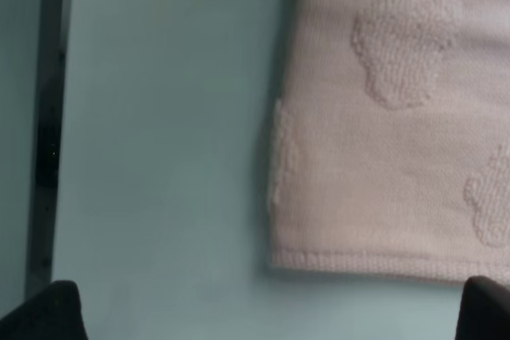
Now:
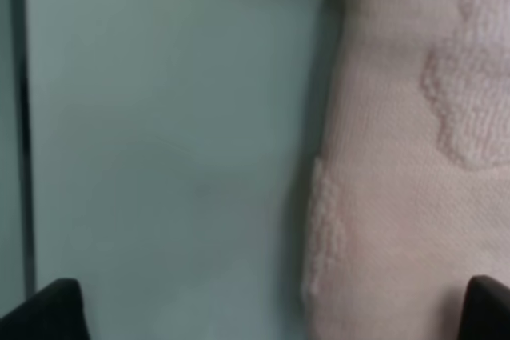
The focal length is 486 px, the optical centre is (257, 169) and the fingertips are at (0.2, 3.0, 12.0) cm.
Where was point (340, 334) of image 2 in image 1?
[295, 234]
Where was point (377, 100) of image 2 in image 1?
[320, 53]
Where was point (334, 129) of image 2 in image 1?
[289, 75]
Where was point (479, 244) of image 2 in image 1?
[402, 170]
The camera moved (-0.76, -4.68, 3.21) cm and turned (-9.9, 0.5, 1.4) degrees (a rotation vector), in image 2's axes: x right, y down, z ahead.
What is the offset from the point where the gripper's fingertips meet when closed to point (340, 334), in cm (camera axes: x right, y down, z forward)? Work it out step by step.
Same point in image 1: (295, 234)
Lens distortion: small
Corrected for the turn = (295, 234) rotated by (9.9, -0.5, -1.4) degrees = (291, 149)
Parallax in y = 149 − 334 = -185 px
Pixels from centre = 149 − 169 = -20 px
Depth = (focal length × move down − pixels from centre × move ahead) / parallax = (486 × (-4.68) − (-20) × 3.21) / (-185) = (-2274.48 − (-64.2)) / (-185) = -2210.28 / (-185) = 11.9 cm
Right of the camera = (x − centre x) × depth / focal length = (340 − 257) × 11.9 / 486 = 2.0 cm
Down from the camera = (y − centre y) × depth / focal length = (334 − 169) × 11.9 / 486 = 4.0 cm
From the fingertips = (right, down, depth) − fingertips = (2.0, 4.0, 11.9) − (0.2, 3.0, 12.0) = (1.8, 1.0, -0.1) cm
If I closed now, would that point be between the fingertips? yes
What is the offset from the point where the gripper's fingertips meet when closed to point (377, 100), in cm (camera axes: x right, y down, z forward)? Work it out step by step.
Same point in image 1: (320, 53)
Lens distortion: small
Corrected for the turn = (320, 53) rotated by (9.9, -0.5, -1.4) degrees = (315, -42)
Parallax in y = -42 − 100 = -142 px
Pixels from centre = -42 − 169 = -211 px
Depth = (focal length × move down − pixels from centre × move ahead) / parallax = (486 × (-4.68) − (-211) × 3.21) / (-142) = (-2274.48 − (-677.31)) / (-142) = -1597.17 / (-142) = 11.2 cm
Right of the camera = (x − centre x) × depth / focal length = (377 − 257) × 11.2 / 486 = 2.8 cm
Down from the camera = (y − centre y) × depth / focal length = (100 − 169) × 11.2 / 486 = -1.6 cm
From the fingertips = (right, down, depth) − fingertips = (2.8, -1.6, 11.2) − (0.2, 3.0, 12.0) = (2.6, -4.6, -0.8) cm
If I closed now, would that point be between the fingertips? no
